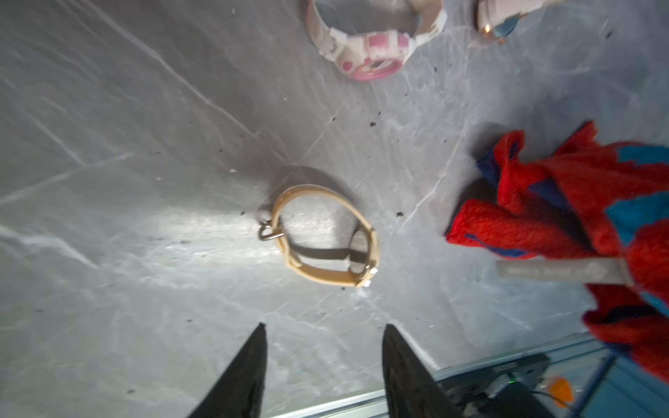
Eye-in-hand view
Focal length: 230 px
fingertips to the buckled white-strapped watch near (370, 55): Right 1 inch / up 4 inches / forward 2 inches
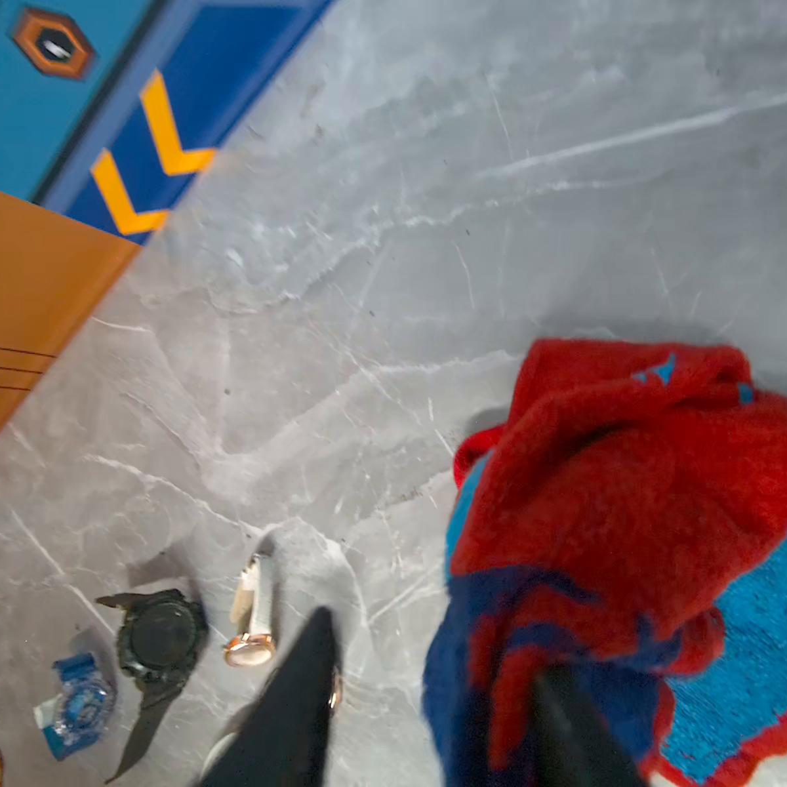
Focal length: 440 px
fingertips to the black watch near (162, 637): Left 7 inches / down 7 inches / forward 5 inches
